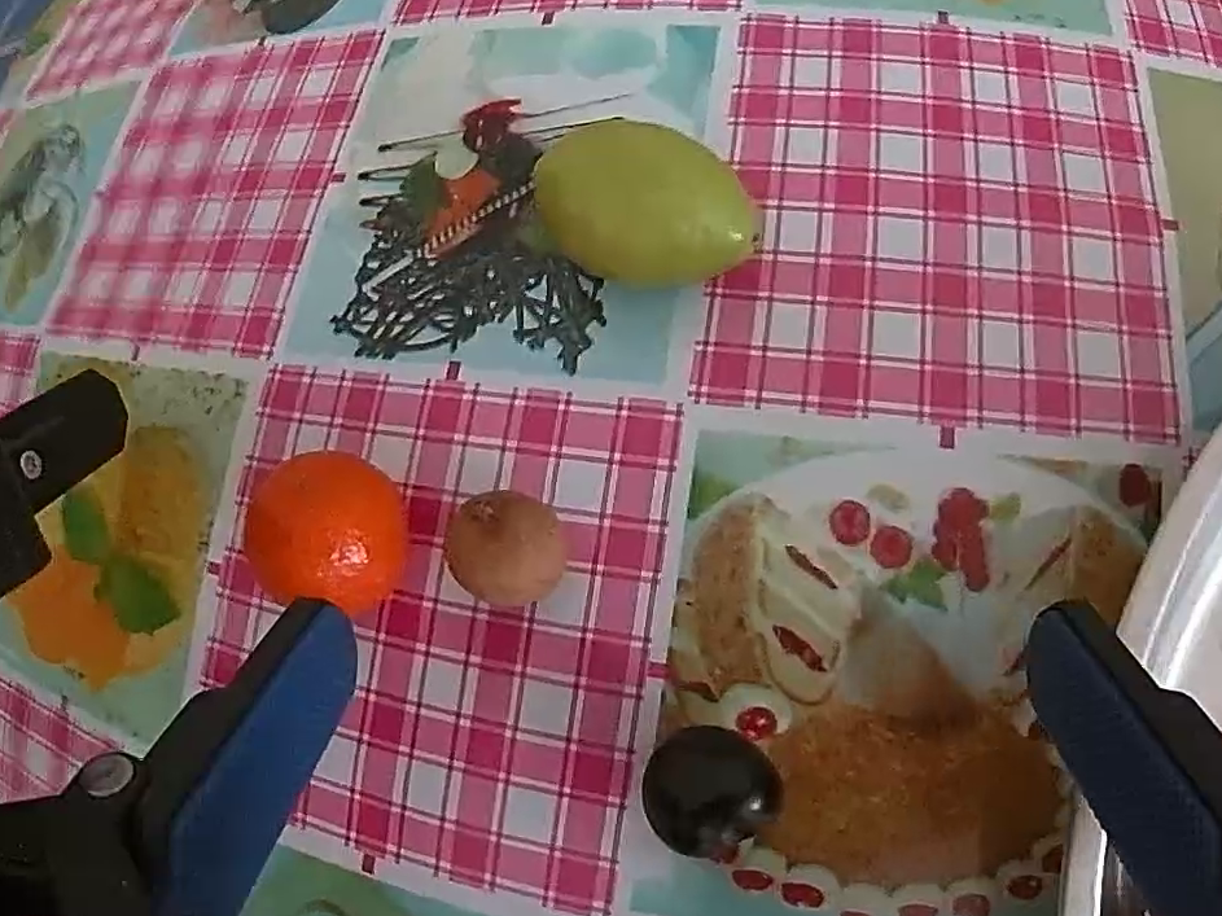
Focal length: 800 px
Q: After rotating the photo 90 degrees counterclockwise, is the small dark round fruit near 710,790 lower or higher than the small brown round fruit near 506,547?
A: Higher.
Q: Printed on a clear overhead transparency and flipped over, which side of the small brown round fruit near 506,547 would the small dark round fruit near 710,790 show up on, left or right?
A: Left.
